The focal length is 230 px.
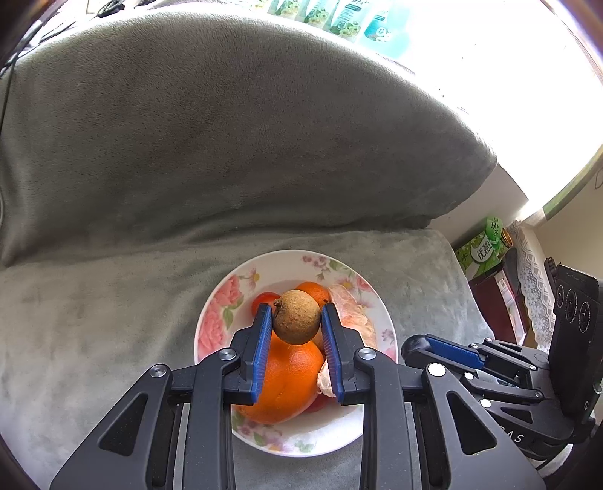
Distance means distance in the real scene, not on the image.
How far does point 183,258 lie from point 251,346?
146mm

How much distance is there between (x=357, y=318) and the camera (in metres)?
0.179

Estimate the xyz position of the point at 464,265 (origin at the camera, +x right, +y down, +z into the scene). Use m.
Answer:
(0.550, 0.047, 0.617)

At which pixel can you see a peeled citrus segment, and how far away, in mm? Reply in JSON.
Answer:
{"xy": [352, 313], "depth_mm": 183}

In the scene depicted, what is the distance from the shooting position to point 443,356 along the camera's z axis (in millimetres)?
141

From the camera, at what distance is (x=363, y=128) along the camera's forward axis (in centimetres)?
17.1

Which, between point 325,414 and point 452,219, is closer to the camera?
point 325,414

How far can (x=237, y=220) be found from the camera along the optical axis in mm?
234

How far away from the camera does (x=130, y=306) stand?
0.517ft

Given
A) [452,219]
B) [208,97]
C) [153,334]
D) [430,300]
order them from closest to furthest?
[208,97] < [153,334] < [430,300] < [452,219]

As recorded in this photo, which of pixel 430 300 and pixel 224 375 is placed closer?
pixel 224 375

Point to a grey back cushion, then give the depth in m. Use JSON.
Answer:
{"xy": [226, 132], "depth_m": 0.144}

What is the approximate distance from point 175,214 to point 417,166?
10.44 inches

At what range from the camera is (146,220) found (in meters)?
0.192

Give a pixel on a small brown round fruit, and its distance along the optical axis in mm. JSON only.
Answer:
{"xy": [297, 317], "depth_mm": 113}

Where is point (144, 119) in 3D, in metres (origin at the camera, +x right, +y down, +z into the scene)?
(-0.098, -0.084, 0.107)

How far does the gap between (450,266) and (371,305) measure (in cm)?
23.7

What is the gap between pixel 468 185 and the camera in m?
0.288

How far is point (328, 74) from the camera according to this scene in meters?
0.122

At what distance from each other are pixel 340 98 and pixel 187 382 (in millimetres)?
188

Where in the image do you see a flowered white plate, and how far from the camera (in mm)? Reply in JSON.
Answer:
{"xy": [222, 328], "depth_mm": 166}
